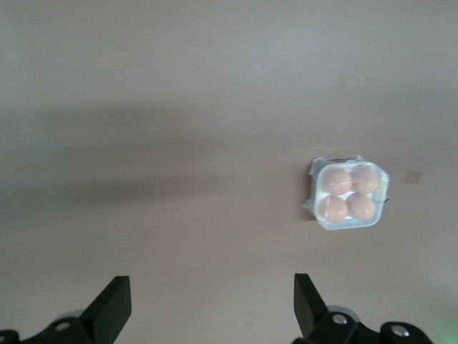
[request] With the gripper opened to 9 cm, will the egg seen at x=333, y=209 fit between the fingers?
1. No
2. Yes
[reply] 2.
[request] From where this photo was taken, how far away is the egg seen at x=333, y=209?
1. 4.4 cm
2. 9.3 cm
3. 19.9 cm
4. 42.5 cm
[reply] 4.
